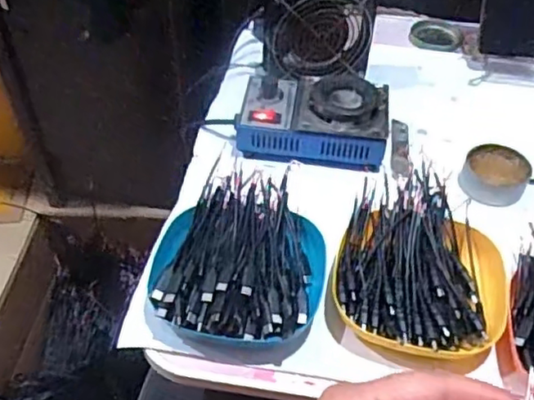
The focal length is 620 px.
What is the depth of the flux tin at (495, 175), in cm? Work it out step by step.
Edge pixels: (458, 174), (532, 174)
Actual span ≈ 7.4 cm
Apparent span = 532 - 458 = 74 px
Distance from the camera = focal length · actual span / apparent span = 620 · 7.4 / 74 = 62.0 cm
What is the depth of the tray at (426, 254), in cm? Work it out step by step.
Edge pixels: (423, 163), (423, 357)
Actual span ≈ 16.3 cm
Apparent span = 357 - 163 = 194 px
Distance from the camera = focal length · actual span / apparent span = 620 · 16.3 / 194 = 52.1 cm
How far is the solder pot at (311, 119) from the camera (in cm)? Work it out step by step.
Edge pixels: (237, 113), (388, 131)
Actual span ≈ 15.8 cm
Apparent span = √((388 - 237)² + (131 - 113)²) = 152 px
Distance from the camera = focal length · actual span / apparent span = 620 · 15.8 / 152 = 64.4 cm
